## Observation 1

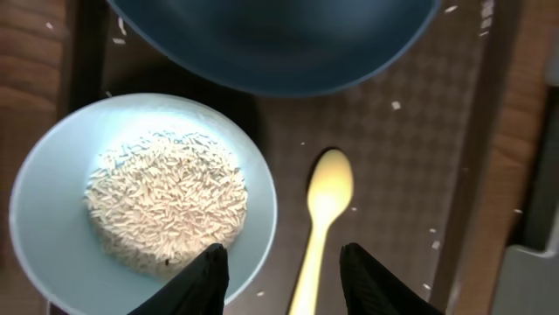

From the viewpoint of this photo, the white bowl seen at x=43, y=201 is 13.4cm away.
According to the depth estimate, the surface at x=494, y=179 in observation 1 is 25.7cm from the camera.
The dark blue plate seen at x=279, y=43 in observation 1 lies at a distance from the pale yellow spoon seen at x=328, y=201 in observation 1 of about 11.3cm.
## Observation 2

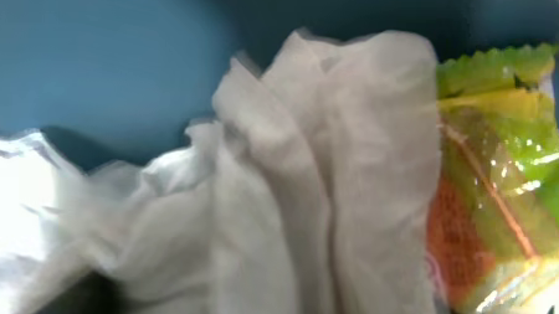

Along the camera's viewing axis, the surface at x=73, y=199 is 8.3cm out.
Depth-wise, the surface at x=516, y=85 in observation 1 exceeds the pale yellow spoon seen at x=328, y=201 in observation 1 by 4.4cm.
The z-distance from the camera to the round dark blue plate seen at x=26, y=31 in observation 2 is 6.8cm.
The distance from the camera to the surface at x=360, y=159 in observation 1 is 21.6cm.
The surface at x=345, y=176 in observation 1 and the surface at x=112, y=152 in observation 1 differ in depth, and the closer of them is the surface at x=112, y=152 in observation 1.
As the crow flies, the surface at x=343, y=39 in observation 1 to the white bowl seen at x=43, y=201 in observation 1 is 18.9cm.
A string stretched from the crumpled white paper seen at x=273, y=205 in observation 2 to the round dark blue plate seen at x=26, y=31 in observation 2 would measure 5.5cm.
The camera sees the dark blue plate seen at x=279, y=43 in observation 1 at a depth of 18.4cm.
